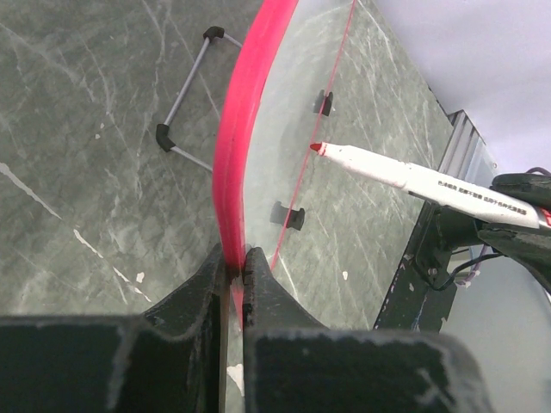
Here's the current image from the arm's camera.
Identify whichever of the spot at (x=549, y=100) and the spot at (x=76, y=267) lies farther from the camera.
the spot at (x=549, y=100)
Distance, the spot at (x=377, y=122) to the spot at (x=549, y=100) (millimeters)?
~348 millimetres
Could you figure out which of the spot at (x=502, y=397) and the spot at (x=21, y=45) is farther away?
the spot at (x=502, y=397)
